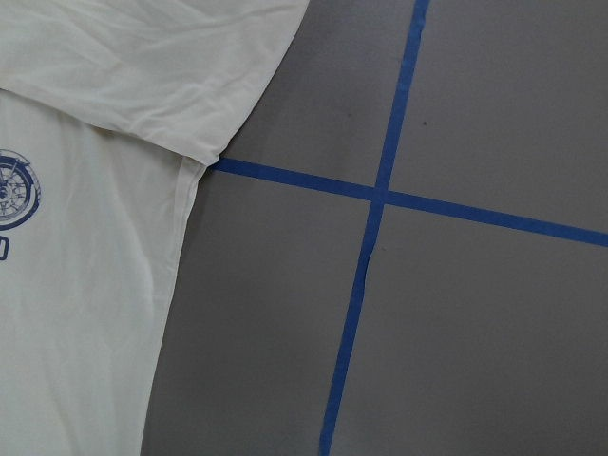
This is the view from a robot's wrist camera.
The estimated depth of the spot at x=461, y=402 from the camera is 34.0cm.
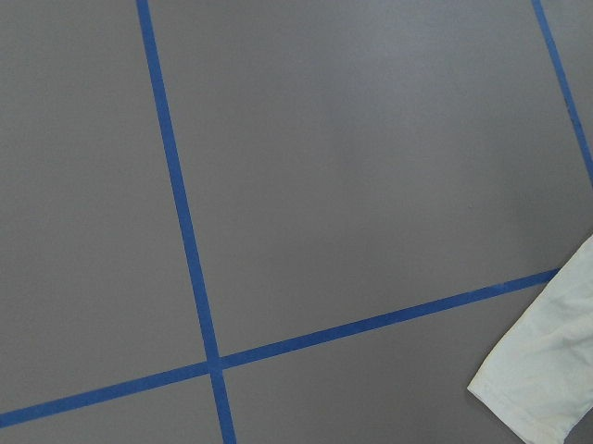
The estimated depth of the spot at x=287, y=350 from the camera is 35.5cm.
